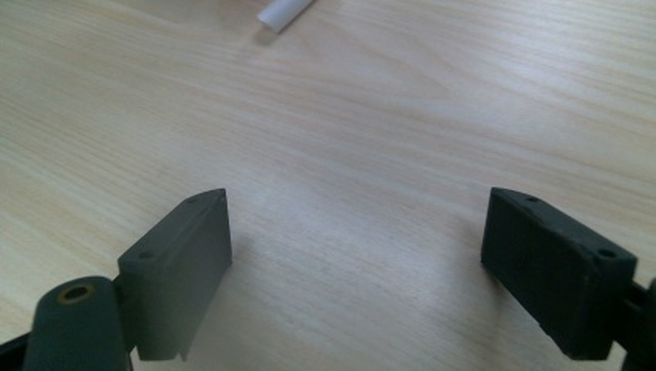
| nearer of the point at (200, 258) and the point at (370, 84) | The point at (200, 258) |
| closest to lens, the point at (328, 288) or the point at (136, 336) | The point at (136, 336) |
| distance from camera to the point at (460, 122) | 5.1 inches |
